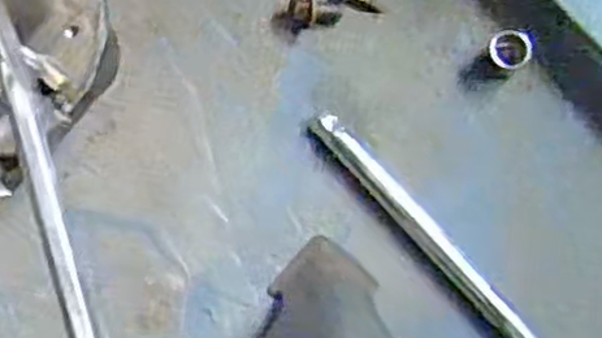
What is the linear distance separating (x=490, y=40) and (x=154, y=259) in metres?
0.238

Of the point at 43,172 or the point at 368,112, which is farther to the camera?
the point at 368,112

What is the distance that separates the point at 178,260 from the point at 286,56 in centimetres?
14.1

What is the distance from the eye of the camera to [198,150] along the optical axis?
55.5cm

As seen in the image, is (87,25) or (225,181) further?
(225,181)

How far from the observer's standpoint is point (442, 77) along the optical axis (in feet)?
1.811

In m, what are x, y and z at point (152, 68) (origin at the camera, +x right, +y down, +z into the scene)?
(-0.091, -0.062, 0.559)

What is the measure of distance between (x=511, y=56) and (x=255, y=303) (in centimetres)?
20.9

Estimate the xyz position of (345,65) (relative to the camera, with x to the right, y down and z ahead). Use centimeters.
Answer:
(2.7, -6.4, 56.2)

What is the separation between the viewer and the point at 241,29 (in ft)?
1.854

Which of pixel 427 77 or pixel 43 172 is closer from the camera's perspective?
pixel 43 172

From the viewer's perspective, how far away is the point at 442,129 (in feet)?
1.818

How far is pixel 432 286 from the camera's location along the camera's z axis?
1.774 ft

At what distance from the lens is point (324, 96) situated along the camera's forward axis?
0.561 metres

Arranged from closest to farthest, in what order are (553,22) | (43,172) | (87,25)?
(43,172)
(87,25)
(553,22)

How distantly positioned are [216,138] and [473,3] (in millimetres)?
175

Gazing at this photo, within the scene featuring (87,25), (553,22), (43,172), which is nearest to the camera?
(43,172)

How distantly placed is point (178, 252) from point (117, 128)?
85 millimetres

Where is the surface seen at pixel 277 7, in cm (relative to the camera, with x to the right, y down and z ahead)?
(-1.5, -10.1, 56.6)

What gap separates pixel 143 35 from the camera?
561mm

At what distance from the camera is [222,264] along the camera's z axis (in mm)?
550

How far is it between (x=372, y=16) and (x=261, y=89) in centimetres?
8.1

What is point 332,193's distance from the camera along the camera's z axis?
1.821 feet
